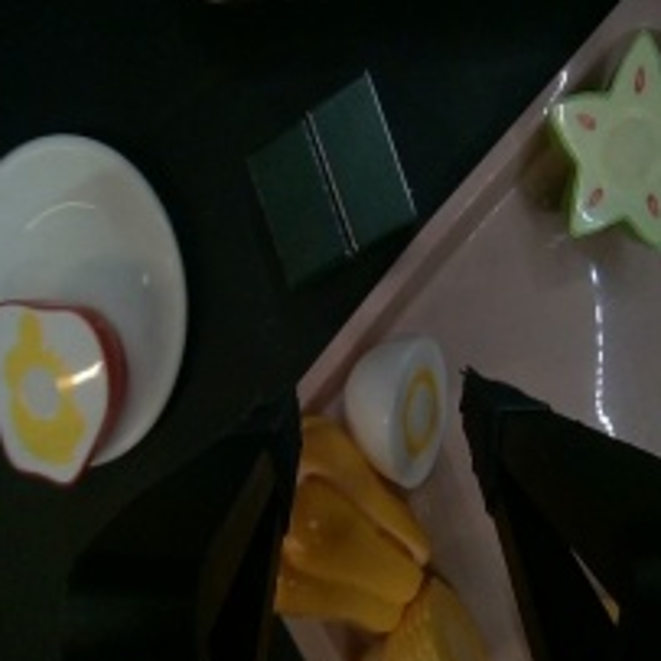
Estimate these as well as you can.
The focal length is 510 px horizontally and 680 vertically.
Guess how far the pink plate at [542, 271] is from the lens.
20.3 cm
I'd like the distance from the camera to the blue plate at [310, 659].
not found
